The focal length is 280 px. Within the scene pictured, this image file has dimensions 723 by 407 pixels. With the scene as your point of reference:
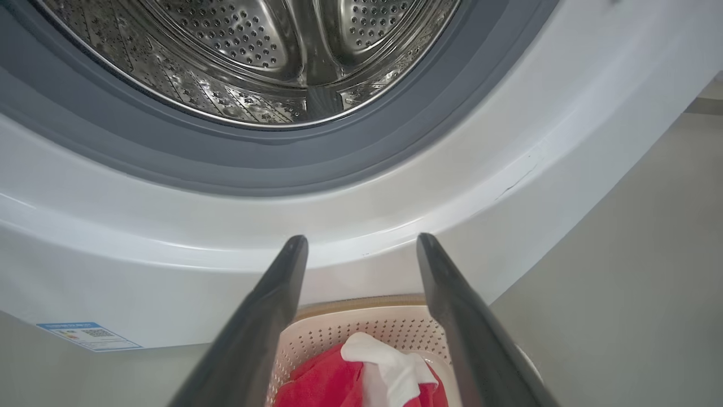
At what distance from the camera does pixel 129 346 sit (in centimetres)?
38.4

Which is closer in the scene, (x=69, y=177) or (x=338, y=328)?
(x=69, y=177)

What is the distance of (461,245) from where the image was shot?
0.920ft

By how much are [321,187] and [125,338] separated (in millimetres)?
361

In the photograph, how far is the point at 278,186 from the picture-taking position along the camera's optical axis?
251 millimetres

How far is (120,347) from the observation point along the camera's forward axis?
38.5 centimetres

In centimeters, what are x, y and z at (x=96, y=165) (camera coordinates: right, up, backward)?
(-21.0, 4.1, -20.9)

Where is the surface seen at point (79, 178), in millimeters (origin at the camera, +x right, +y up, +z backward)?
(-235, 33, -218)

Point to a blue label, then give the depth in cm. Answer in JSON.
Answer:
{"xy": [85, 333], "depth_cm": 33.4}

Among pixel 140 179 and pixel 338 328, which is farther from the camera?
pixel 338 328

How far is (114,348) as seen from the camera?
1.257 feet

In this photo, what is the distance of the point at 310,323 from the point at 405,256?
0.14 meters

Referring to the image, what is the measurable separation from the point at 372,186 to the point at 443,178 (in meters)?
0.06

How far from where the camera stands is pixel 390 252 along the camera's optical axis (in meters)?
0.29

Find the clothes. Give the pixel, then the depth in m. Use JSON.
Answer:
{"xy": [332, 378], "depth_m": 0.307}

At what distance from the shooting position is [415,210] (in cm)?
27.2

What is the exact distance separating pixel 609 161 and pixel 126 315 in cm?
51.0

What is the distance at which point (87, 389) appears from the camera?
1.176ft
